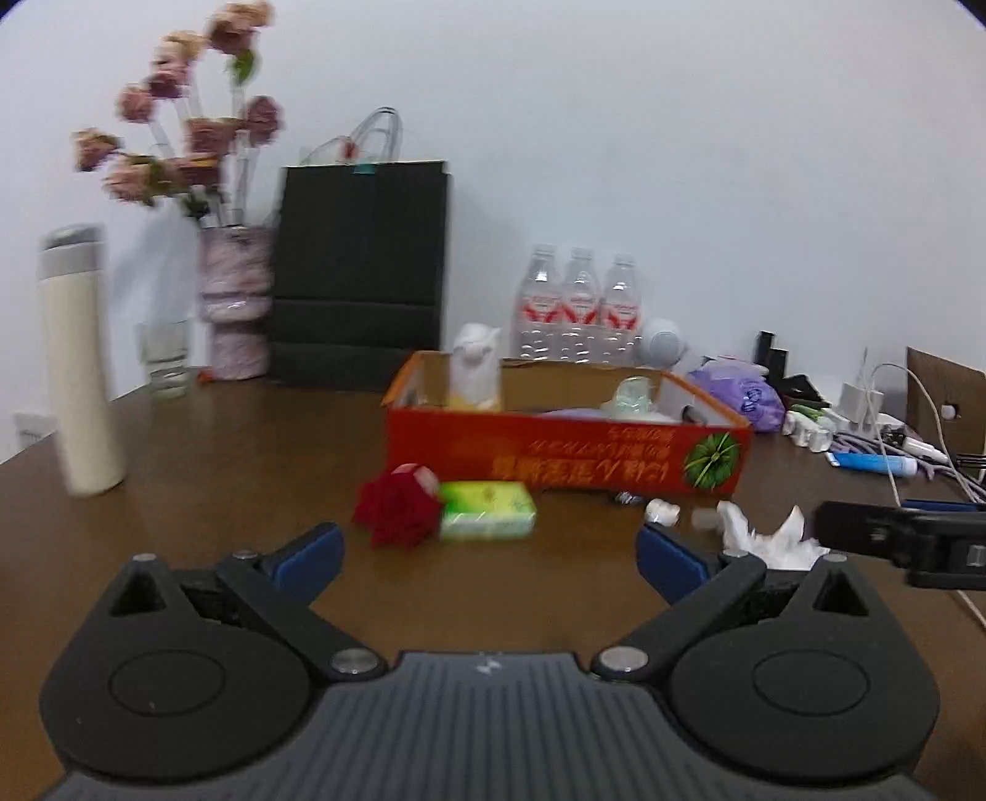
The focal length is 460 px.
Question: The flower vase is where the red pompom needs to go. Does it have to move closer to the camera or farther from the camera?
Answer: Farther.

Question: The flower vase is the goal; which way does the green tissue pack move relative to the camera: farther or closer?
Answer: Farther.

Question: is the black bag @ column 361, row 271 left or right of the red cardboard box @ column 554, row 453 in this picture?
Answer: Left.

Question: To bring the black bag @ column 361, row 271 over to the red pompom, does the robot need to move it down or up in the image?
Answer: Down.

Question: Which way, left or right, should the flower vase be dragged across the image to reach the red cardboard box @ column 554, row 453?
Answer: Right.

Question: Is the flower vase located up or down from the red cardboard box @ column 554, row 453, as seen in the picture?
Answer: Up.

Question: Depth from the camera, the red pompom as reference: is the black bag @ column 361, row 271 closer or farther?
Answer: Farther.

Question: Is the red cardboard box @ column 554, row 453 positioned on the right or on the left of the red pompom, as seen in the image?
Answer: Right.

